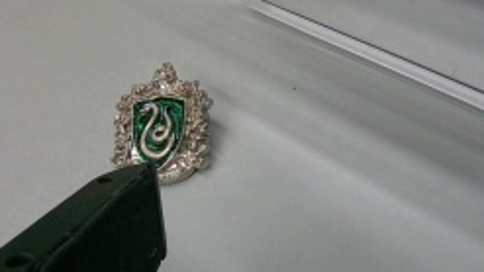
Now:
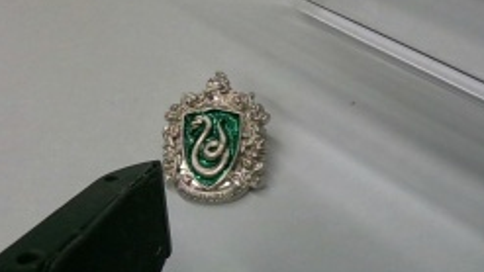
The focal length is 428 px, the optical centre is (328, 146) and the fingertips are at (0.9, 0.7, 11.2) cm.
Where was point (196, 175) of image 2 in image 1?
[145, 158]
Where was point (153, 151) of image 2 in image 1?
[109, 140]
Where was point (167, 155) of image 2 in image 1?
[119, 142]
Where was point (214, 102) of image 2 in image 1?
[161, 91]
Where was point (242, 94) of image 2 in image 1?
[186, 82]
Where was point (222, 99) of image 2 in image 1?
[168, 88]
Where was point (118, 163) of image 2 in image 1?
[78, 153]
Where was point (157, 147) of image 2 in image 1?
[112, 136]
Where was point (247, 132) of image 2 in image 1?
[191, 116]
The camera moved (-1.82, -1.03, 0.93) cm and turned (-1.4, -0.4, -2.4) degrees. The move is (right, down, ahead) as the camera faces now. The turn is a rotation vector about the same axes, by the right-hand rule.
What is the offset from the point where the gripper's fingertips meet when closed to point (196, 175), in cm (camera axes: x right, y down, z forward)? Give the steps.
Match in image 1: (145, 158)
Lens distortion: small
Without the rotation = (145, 158) rotated by (1.4, 0.4, 2.4) degrees = (148, 140)
Parallax in x = 148 - 196 = -48 px
Pixels from centre = 148 - 328 = -180 px
Depth = (focal length * move right - pixels from centre * move ahead) / parallax = (428 * (-1.82) - (-180) * 0.93) / (-48) = (-778.96 - (-167.4)) / (-48) = -611.56 / (-48) = 12.7 cm
Right of the camera = (x - centre x) * depth / focal length = (196 - 328) * 12.7 / 428 = -3.9 cm
Down from the camera = (y - centre y) * depth / focal length = (175 - 146) * 12.7 / 428 = 0.9 cm
Offset = (right, down, depth) - fingertips = (-3.9, 0.9, 12.7) - (0.9, 0.7, 11.2) = (-4.8, 0.2, 1.5) cm
Between the fingers? maybe
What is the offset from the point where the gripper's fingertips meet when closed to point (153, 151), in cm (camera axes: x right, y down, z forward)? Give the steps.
Match in image 1: (109, 140)
Lens distortion: small
Without the rotation = (109, 140) rotated by (1.4, 0.4, 2.4) degrees = (113, 120)
Parallax in x = 113 - 153 = -40 px
Pixels from centre = 113 - 328 = -215 px
Depth = (focal length * move right - pixels from centre * move ahead) / parallax = (428 * (-1.82) - (-215) * 0.93) / (-40) = (-778.96 - (-199.95)) / (-40) = -579.01 / (-40) = 14.5 cm
Right of the camera = (x - centre x) * depth / focal length = (153 - 328) * 14.5 / 428 = -5.9 cm
Down from the camera = (y - centre y) * depth / focal length = (151 - 146) * 14.5 / 428 = 0.2 cm
Offset = (right, down, depth) - fingertips = (-5.9, 0.2, 14.5) - (0.9, 0.7, 11.2) = (-6.8, -0.5, 3.3) cm
Between the fingers? no
